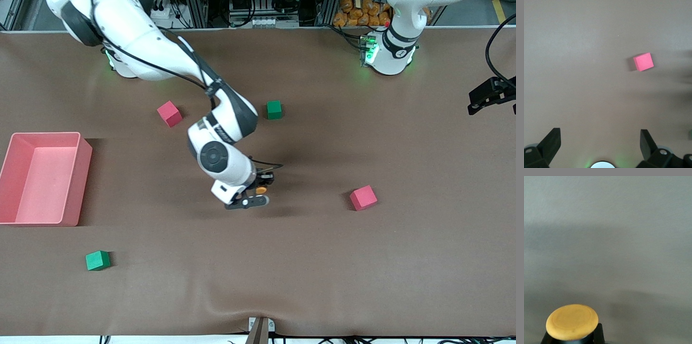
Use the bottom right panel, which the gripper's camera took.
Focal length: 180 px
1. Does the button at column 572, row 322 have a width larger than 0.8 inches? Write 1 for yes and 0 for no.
1
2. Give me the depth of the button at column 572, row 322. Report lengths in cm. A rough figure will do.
13 centimetres
